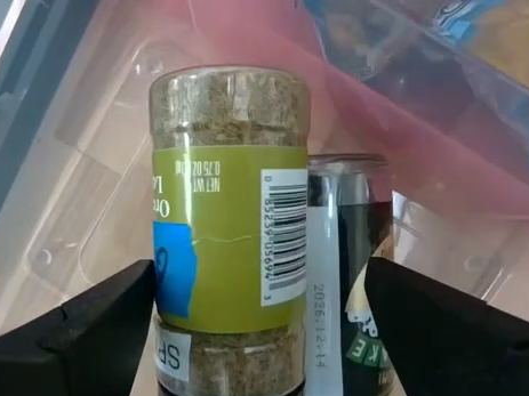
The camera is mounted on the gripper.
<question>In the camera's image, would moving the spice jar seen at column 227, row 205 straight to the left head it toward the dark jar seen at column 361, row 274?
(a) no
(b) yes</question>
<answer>(a) no</answer>
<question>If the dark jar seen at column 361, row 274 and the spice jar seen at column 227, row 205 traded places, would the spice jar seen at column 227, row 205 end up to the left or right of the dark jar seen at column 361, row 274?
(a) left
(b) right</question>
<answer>(b) right</answer>
